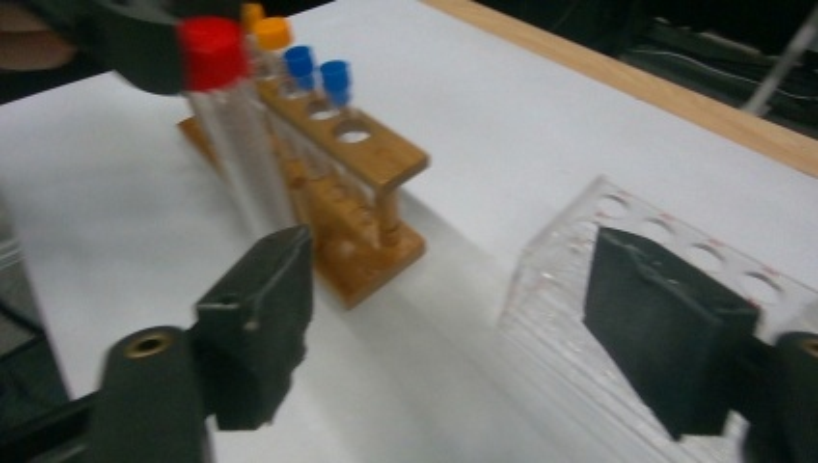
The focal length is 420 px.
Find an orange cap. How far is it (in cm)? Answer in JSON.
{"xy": [271, 29], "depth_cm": 23.4}
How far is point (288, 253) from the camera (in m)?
0.083
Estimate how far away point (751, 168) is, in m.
0.347
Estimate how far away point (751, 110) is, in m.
1.408
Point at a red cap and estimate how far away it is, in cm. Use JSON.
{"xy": [215, 58], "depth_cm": 10.3}
